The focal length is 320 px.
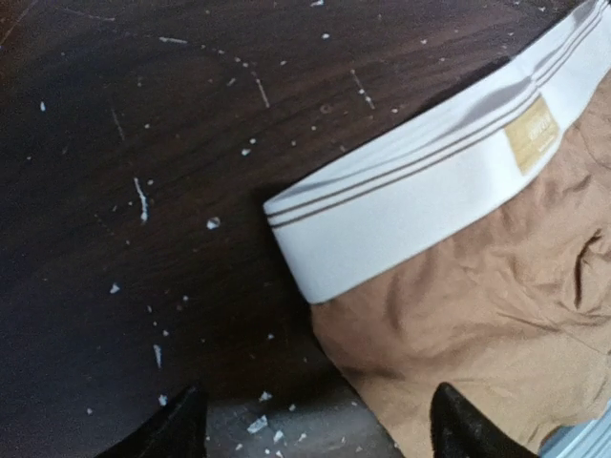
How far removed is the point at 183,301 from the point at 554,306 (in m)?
0.180

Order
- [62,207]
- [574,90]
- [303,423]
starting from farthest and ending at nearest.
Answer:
[574,90]
[303,423]
[62,207]

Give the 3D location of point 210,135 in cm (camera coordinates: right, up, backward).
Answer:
(-3.7, 3.6, -10.6)

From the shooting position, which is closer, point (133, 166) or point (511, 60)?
point (133, 166)

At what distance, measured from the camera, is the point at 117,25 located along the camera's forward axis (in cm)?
9.5

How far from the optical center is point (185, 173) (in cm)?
10.4

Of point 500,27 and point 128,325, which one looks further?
point 500,27

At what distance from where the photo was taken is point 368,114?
11.6cm

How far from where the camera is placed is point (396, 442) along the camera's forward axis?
0.394 ft

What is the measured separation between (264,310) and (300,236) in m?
0.029

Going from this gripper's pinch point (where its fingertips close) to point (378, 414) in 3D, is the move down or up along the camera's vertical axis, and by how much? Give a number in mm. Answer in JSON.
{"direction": "down", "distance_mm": 21}

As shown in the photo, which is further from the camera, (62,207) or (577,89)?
(577,89)

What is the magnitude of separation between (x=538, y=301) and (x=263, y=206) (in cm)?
14.4

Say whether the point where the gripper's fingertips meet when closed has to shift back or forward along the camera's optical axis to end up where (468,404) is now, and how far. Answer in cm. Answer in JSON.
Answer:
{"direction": "back", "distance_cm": 1.9}

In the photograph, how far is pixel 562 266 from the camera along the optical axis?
0.135 m

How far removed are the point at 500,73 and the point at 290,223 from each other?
0.124 metres

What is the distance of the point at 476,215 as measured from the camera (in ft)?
0.385

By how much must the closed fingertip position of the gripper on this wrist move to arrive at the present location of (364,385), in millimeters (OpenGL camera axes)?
(19, -7, -24)

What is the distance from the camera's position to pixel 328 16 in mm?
112

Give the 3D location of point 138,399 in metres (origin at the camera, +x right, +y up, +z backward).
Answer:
(-0.069, -0.064, -0.103)

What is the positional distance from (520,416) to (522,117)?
0.160 m

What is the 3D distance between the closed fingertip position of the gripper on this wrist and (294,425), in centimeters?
3.3

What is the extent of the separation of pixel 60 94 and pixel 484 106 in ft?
0.581

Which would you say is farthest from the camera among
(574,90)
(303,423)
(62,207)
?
(574,90)

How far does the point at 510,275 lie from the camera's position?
0.129 meters

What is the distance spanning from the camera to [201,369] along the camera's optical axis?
108mm

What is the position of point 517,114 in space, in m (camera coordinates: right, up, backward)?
(0.092, 0.055, -0.118)
